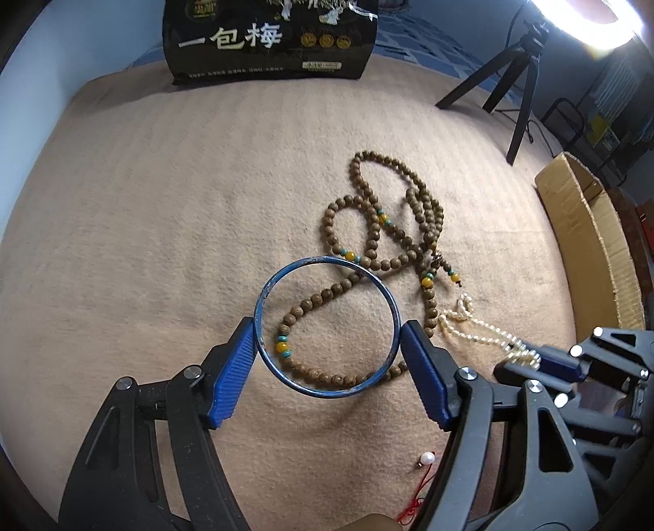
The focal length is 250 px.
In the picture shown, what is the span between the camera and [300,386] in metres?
0.102

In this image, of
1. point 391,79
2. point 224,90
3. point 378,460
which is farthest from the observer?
point 391,79

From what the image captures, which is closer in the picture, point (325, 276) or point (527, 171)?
point (325, 276)

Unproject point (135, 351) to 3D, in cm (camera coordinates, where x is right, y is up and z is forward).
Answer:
(-11.2, -5.4, 10.6)

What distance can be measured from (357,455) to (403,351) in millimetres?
65

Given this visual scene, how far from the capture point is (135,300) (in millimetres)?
118

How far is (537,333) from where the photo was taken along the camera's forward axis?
5.81 inches

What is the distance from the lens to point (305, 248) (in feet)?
0.490

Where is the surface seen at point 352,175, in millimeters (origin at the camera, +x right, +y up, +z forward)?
(18, 61, 178)

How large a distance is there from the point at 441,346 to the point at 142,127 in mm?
317

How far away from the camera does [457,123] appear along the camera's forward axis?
0.822ft

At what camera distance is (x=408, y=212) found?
173mm

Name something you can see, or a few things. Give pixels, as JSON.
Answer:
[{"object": "blue bangle", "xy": [262, 311]}, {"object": "tripod", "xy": [529, 87]}, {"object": "black snack bag", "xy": [270, 41]}, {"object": "pearl necklace", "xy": [462, 323]}]

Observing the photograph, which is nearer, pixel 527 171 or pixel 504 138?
pixel 527 171

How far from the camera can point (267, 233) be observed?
0.150 metres

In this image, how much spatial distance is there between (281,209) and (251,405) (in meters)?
0.118

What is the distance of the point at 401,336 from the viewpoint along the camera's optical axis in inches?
4.43

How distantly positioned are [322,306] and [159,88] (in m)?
0.322
